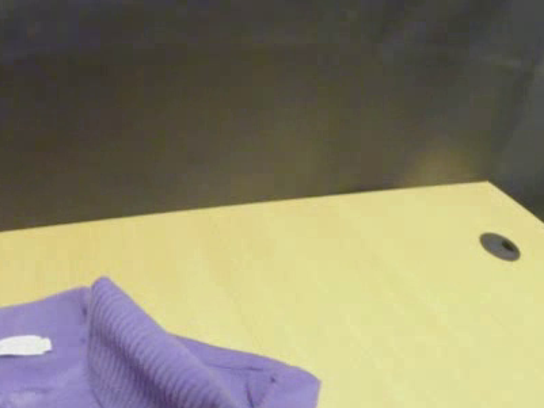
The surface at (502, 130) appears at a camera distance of 57.5 cm.
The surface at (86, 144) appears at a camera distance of 36.4 cm.
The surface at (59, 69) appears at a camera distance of 31.6 cm.
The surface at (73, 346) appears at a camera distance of 25.0 cm.
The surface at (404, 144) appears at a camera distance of 51.9 cm.
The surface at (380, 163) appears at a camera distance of 52.1 cm.
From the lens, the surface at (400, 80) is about 46.2 cm away.
